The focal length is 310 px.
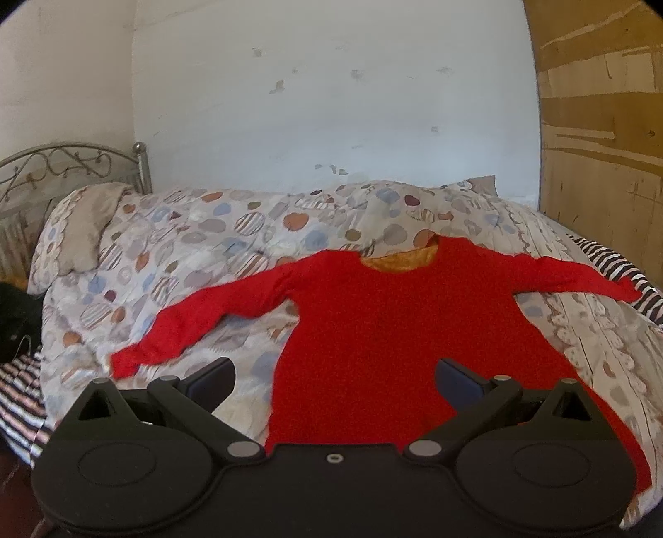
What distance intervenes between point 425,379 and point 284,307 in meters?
0.275

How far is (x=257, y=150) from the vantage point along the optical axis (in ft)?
4.968

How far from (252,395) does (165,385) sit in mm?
286

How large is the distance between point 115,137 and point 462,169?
1.956 metres

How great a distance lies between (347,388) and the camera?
1.074 ft

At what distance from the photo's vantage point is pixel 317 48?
1.237 meters

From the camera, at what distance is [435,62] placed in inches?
47.21

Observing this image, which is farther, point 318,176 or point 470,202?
point 318,176

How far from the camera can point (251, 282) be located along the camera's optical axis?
56.0 cm

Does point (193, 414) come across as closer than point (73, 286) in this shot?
Yes

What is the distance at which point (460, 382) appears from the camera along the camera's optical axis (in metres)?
0.112

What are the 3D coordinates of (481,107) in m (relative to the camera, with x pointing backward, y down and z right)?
(-1.259, -0.906, 0.747)

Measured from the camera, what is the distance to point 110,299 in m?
0.615

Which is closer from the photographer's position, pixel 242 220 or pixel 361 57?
pixel 242 220

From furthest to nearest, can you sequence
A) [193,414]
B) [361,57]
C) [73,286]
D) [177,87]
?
[177,87] > [361,57] > [73,286] > [193,414]

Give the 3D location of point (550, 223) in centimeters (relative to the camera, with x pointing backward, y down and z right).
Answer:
(-71.8, -17.7, 61.5)

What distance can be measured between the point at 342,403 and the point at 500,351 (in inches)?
8.18

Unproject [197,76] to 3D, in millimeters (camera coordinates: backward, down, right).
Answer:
(-1338, -1189, -780)

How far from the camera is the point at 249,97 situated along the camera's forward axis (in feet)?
4.543

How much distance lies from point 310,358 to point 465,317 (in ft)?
0.731

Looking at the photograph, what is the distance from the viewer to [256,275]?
0.584 meters

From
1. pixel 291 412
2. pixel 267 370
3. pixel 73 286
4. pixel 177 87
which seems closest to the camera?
pixel 291 412

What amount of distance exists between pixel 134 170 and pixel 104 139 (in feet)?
1.008
